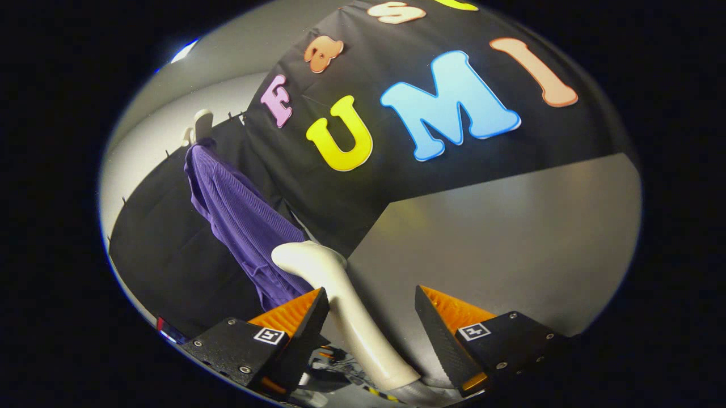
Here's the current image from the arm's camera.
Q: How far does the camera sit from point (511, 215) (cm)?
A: about 18.7 centimeters
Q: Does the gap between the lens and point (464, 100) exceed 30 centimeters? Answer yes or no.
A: yes
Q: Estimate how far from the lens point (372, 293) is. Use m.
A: about 0.215 meters
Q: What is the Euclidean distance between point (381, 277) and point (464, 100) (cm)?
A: about 52.1 centimeters
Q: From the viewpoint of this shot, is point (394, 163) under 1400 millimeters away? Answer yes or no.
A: yes
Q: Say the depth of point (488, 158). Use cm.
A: about 42.0 centimeters
